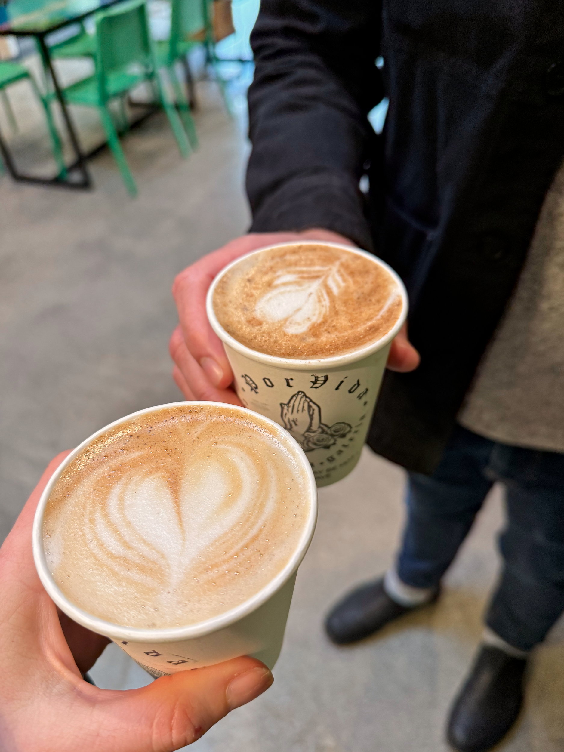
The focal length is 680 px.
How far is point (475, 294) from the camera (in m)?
0.321
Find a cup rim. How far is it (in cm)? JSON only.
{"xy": [189, 628], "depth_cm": 19.5}
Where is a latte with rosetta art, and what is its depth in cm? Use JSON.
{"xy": [176, 516], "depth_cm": 22.3}
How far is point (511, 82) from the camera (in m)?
0.268
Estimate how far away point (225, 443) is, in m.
0.242
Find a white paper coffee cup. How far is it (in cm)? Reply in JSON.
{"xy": [208, 634], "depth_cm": 19.9}
